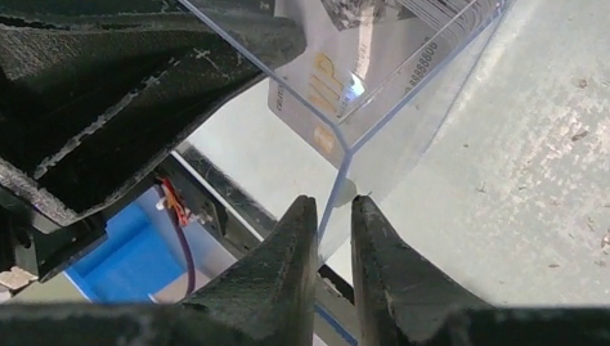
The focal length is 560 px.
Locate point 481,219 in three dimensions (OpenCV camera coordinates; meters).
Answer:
(0.065, 0.017, 0.201)

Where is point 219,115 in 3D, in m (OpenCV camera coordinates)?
(-0.050, -0.034, 0.326)

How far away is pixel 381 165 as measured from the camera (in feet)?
0.637

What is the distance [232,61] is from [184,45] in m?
0.016

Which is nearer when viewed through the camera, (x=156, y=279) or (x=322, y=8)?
(x=322, y=8)

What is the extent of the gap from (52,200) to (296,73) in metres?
0.078

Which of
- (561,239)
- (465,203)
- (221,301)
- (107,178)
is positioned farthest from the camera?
(465,203)

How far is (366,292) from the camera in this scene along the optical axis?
0.293 ft

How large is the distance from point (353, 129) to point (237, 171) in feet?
0.666

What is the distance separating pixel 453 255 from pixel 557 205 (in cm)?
7.1

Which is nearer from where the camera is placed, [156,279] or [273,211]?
[273,211]

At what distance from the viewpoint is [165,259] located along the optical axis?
2.365 feet

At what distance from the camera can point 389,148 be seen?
7.10 inches

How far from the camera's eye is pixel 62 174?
0.489ft

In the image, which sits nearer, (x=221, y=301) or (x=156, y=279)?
(x=221, y=301)

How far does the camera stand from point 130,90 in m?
0.142

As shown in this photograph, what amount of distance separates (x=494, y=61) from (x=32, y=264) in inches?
5.21

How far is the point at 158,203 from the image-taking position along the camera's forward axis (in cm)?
58.0

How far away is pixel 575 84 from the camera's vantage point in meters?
0.134

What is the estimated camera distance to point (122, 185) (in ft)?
0.508

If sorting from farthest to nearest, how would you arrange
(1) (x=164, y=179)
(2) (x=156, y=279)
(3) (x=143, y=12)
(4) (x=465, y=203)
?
1. (2) (x=156, y=279)
2. (1) (x=164, y=179)
3. (4) (x=465, y=203)
4. (3) (x=143, y=12)

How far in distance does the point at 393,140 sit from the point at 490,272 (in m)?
0.081

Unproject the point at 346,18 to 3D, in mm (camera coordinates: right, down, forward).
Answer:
(11, -40, 140)
